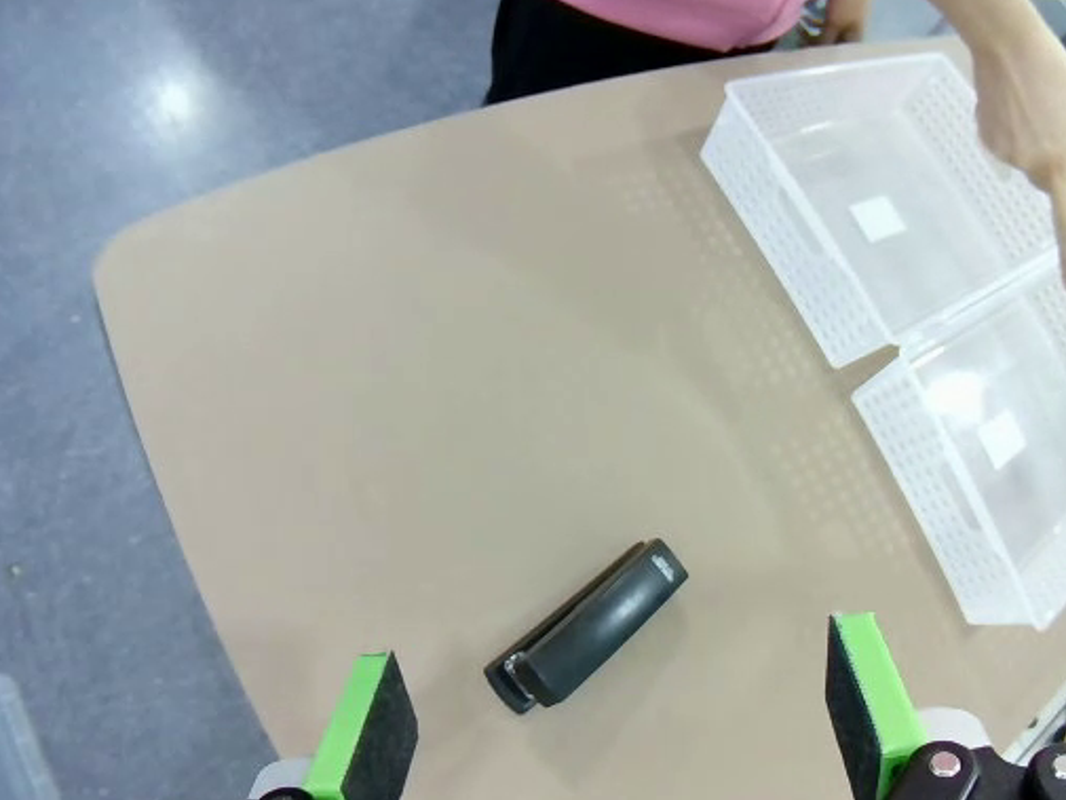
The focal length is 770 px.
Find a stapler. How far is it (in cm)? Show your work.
Position in the image: (592, 625)
Edges: (502, 701), (676, 560)
Apparent size = √((676 - 502)² + (701 - 560)²) = 224 px
True size ≈ 12.1 cm
Depth = focal length × true size / apparent size = 770 × 12.1 / 224 = 41.6 cm
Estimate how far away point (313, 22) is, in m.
1.61
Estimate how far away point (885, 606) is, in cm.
48.3
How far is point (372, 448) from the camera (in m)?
0.42
